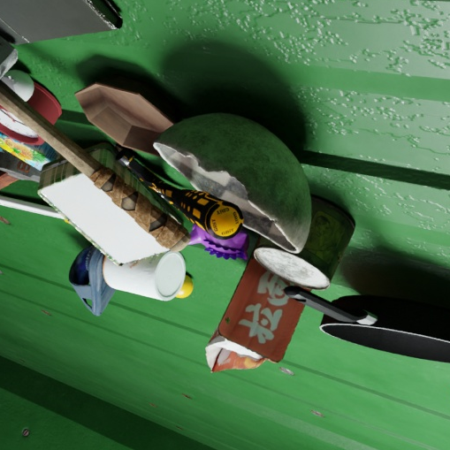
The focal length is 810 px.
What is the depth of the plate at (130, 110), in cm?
88.3
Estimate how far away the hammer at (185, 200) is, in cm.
88.0
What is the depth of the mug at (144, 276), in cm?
127.8
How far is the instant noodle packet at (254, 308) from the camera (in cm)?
104.9
